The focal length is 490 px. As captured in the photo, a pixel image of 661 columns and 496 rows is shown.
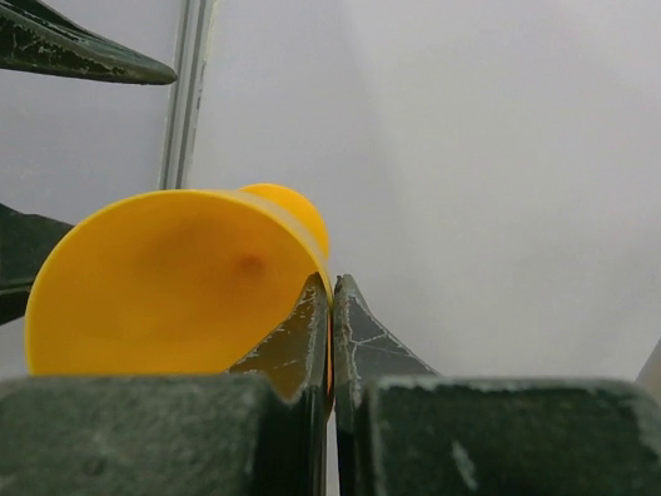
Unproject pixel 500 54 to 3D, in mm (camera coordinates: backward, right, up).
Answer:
(-426, 152, 173)

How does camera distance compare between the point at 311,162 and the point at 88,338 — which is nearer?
the point at 88,338

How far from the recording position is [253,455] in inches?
1.28

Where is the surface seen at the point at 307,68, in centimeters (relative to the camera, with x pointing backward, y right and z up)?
(-57.8, -2.8, 21.5)

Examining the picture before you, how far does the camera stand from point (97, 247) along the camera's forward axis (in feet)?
0.450

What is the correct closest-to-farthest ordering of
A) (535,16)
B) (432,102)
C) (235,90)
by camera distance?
(535,16)
(432,102)
(235,90)

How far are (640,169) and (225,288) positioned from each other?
0.348m

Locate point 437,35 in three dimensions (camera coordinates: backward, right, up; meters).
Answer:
(-0.462, 0.104, 0.205)

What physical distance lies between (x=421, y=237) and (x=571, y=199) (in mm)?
150

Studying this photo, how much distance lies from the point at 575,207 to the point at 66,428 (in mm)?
437

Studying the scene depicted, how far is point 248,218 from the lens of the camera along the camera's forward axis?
17.2 cm

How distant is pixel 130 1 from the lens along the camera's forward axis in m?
0.632

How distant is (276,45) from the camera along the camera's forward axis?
0.606 meters

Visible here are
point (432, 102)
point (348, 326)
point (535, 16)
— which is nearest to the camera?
point (348, 326)

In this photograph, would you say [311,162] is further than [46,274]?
Yes

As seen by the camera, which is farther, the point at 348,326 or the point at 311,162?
the point at 311,162

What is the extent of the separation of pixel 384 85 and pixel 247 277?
382 millimetres

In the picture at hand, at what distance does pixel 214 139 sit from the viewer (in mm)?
709

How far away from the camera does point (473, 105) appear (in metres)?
0.449

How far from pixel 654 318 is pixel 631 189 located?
0.104m

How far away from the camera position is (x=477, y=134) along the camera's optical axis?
45.0 centimetres

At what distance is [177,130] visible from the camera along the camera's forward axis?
731 millimetres

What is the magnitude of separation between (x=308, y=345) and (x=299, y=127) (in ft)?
1.751
